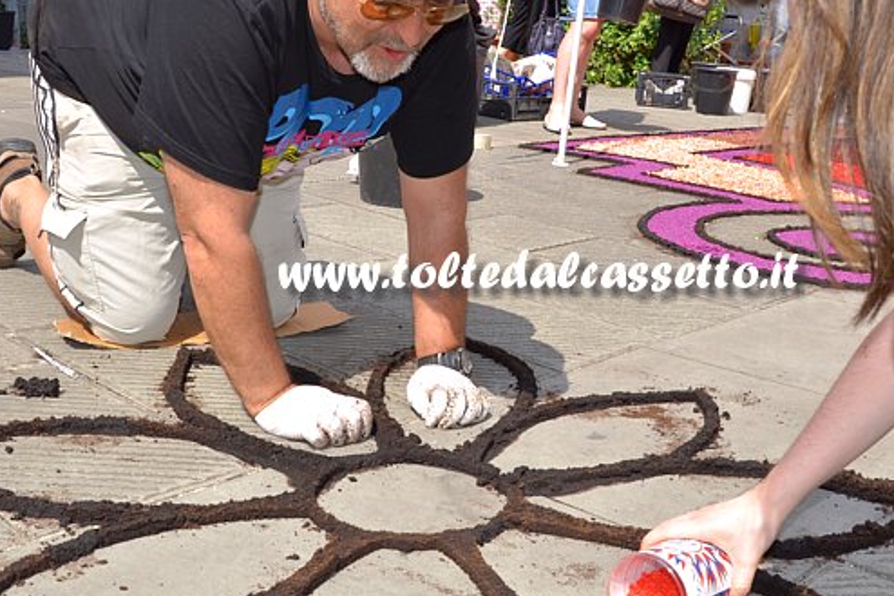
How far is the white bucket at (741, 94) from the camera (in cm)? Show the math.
Endpoints: (746, 67), (738, 115)
Actual size ≈ 37.3 cm
Size in the image = sqrt((746 - 738)^2 + (115 - 67)^2) = 49 px
Focal length ≈ 1180 px
Depth = focal length * actual size / size in the image = 1180 * 37.3 / 49 = 898.2 cm
